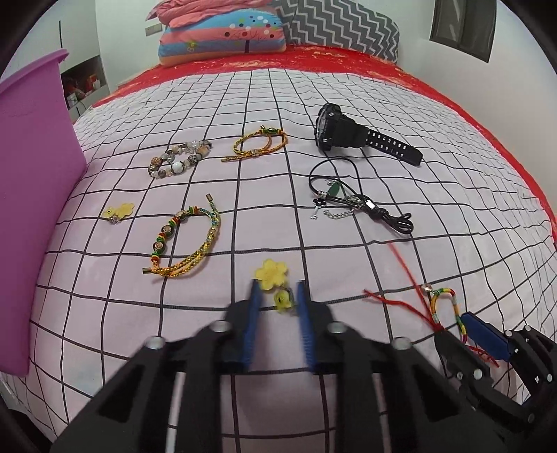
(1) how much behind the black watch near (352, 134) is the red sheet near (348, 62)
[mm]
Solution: About 573mm
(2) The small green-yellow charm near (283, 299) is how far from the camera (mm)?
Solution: About 120mm
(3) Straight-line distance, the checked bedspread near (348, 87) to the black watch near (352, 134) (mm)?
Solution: About 355mm
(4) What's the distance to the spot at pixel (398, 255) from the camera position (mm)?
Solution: About 142mm
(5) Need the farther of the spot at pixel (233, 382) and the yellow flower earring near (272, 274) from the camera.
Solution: The yellow flower earring near (272, 274)
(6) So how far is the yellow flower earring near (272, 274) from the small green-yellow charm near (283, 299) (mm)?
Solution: About 18mm
